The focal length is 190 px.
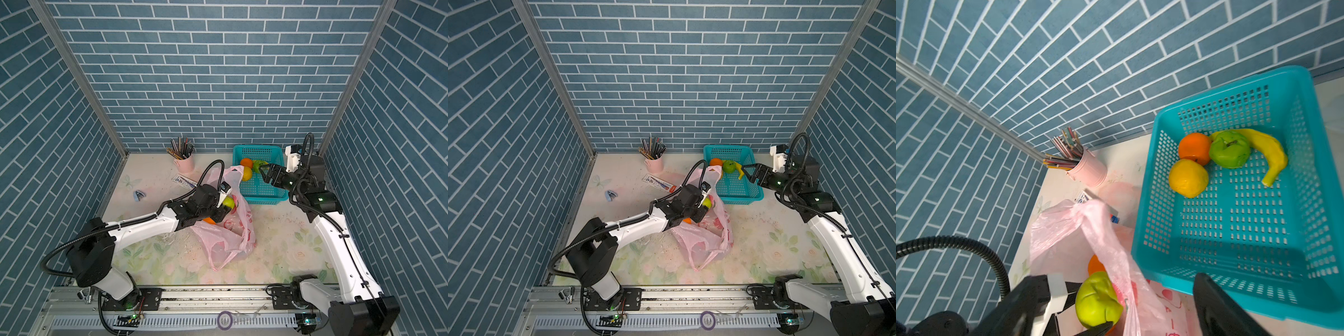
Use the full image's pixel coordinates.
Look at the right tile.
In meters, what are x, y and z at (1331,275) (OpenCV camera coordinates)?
(0.237, 0.112, 0.217)

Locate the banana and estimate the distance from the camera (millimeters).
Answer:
(1275, 151), 356 millimeters

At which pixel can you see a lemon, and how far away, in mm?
(1187, 178), 381 mm

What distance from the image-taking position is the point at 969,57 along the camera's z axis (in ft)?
1.775

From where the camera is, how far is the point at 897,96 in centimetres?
57.5

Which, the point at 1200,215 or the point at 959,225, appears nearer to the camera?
the point at 1200,215

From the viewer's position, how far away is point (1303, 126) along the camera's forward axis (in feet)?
0.992

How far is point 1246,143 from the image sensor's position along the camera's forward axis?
36.7cm

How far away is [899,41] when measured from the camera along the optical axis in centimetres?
53.5

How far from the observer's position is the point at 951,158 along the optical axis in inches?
25.95

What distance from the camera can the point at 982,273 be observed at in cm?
67.9

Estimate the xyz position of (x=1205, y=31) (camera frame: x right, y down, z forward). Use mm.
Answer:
(168, -252, 392)

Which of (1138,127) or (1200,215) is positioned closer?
(1200,215)

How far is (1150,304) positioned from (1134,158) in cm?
39.6

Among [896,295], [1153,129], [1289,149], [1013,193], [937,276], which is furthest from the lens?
[1013,193]

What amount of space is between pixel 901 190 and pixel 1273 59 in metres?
1.031

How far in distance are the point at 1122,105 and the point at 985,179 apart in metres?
0.613

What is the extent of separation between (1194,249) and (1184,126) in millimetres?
266

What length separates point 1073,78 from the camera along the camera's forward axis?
1.761 ft
